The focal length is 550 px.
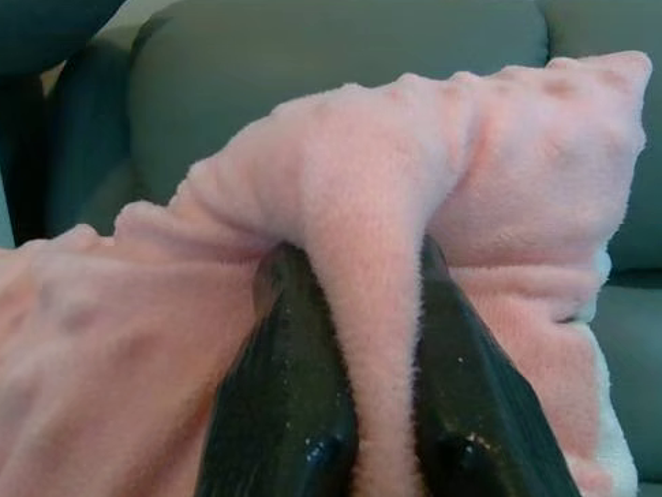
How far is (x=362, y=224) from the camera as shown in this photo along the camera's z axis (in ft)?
0.232

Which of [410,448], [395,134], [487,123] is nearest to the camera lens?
[410,448]

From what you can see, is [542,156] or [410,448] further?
[542,156]

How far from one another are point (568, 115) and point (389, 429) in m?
0.082

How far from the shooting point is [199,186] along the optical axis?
0.116 metres

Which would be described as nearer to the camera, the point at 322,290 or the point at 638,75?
the point at 322,290

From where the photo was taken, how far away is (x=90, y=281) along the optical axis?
0.112 meters

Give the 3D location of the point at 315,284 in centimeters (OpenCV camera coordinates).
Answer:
(-0.2, 0.5, 7.6)

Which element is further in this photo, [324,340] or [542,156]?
[542,156]

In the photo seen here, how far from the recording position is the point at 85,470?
90 mm

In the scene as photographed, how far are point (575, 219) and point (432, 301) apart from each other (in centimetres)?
5.6

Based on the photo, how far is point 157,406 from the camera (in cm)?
9.4

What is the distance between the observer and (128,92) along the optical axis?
2.387 feet

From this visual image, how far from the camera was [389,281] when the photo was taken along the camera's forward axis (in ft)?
0.221

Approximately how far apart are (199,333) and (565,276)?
0.242 feet

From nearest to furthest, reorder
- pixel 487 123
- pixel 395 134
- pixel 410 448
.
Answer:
pixel 410 448 < pixel 395 134 < pixel 487 123

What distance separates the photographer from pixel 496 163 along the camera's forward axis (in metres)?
0.103

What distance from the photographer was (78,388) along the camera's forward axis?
0.095 metres

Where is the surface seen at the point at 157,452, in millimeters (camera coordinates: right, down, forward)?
(-29, 33, 91)

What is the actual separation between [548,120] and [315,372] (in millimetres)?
78

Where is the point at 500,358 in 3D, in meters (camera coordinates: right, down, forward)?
(0.019, 0.013, 0.065)

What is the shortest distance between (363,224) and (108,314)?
61mm

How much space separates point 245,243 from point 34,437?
0.159ft
